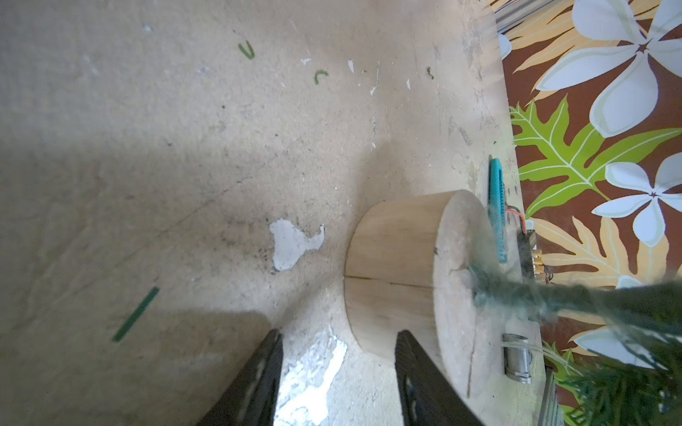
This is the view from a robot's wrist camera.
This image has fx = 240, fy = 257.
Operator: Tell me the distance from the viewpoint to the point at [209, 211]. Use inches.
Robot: 3.5 inches
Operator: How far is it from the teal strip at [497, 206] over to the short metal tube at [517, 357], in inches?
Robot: 7.0 inches
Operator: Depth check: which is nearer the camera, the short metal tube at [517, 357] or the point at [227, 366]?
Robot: the point at [227, 366]
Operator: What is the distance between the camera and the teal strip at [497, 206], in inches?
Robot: 12.4 inches
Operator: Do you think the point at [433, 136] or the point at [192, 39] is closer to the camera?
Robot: the point at [192, 39]
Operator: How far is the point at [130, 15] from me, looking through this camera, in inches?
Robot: 3.0 inches
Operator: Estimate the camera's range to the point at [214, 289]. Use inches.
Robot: 3.4 inches
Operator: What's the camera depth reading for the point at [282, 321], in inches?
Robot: 4.1 inches
